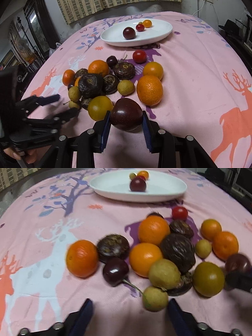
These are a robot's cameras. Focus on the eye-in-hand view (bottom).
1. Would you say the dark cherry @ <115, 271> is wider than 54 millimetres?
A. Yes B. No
B. No
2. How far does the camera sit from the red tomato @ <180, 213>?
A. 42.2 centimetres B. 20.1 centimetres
B. 20.1 centimetres
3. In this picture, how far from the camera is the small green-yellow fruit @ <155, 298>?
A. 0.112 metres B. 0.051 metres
A. 0.112 metres
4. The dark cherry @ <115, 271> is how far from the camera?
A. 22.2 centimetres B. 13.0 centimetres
B. 13.0 centimetres
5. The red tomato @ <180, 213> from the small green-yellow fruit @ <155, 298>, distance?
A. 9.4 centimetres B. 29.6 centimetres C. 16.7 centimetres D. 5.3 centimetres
C. 16.7 centimetres
